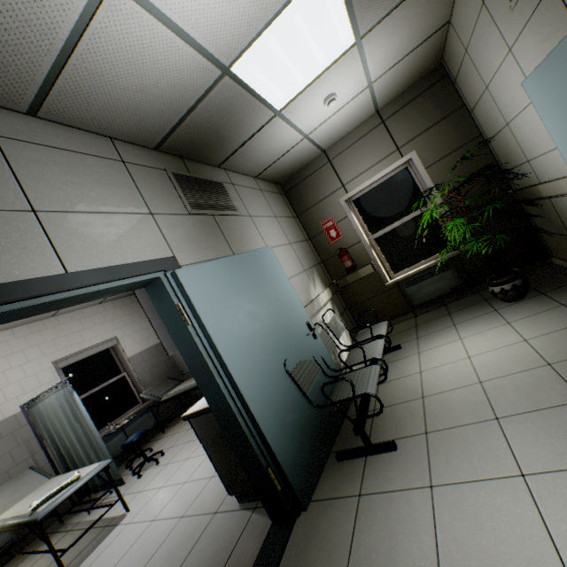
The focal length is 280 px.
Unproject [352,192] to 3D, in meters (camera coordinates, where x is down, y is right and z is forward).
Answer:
(-1.57, 1.19, 4.91)

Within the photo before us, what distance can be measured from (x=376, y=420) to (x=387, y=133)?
421 centimetres

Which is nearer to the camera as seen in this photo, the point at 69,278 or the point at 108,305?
the point at 69,278

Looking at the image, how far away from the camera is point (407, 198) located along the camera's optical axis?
4.77m

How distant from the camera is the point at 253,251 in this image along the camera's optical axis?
301 cm

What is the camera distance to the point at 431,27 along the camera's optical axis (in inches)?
124

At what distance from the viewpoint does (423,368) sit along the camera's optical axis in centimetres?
317

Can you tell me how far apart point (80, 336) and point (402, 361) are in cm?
641

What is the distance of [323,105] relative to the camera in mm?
3533

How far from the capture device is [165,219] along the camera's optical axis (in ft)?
7.93

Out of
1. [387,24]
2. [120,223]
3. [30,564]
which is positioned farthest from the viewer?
[30,564]

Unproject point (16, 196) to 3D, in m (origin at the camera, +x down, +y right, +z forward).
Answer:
(-0.48, -1.46, 1.55)

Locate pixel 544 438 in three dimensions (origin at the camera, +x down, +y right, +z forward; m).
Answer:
(0.93, 1.57, 1.70)

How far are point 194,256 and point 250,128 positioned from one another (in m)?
1.70

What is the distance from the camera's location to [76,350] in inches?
234

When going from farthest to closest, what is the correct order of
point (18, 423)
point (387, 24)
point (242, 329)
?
point (18, 423)
point (387, 24)
point (242, 329)

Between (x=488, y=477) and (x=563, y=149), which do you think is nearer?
(x=488, y=477)

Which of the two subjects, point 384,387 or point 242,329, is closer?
point 242,329

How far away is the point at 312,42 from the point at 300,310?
2.52m

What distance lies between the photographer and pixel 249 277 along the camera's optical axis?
2.76m

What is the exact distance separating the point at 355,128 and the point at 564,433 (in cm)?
462

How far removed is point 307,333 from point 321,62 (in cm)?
273

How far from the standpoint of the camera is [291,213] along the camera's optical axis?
17.0 feet
